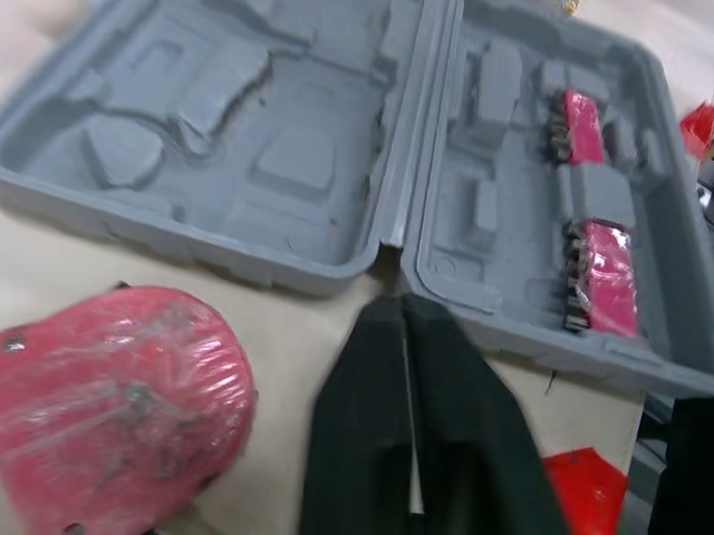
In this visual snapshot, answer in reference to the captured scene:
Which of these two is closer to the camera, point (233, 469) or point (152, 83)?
point (233, 469)

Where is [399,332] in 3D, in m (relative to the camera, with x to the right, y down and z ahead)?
(0.007, 0.011, 0.076)

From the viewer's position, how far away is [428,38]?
19.7cm

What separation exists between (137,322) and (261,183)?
0.069 meters

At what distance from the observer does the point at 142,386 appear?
0.105 metres

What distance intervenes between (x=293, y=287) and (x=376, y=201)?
3.8 centimetres

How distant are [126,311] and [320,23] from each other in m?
0.162

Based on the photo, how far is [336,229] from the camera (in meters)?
0.156

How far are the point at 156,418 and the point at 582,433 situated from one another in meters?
0.125

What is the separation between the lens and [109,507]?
9.2 centimetres

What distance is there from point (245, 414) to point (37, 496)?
45mm

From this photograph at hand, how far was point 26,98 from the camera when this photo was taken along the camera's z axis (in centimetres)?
13.5

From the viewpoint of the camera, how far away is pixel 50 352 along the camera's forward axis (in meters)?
0.102

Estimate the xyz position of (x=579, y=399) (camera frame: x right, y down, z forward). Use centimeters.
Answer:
(7.3, 4.3, 14.5)

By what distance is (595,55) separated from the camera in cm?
23.8

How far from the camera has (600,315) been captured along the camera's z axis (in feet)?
0.478

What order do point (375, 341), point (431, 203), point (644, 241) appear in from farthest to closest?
point (644, 241) → point (431, 203) → point (375, 341)

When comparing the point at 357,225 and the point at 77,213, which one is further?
the point at 357,225

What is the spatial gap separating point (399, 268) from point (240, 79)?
0.102 m

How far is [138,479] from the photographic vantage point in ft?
0.314

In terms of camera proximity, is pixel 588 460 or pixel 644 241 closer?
pixel 588 460

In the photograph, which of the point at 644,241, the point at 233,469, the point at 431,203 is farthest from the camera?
the point at 644,241

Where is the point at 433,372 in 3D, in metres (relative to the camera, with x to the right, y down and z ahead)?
(0.011, 0.016, 0.066)
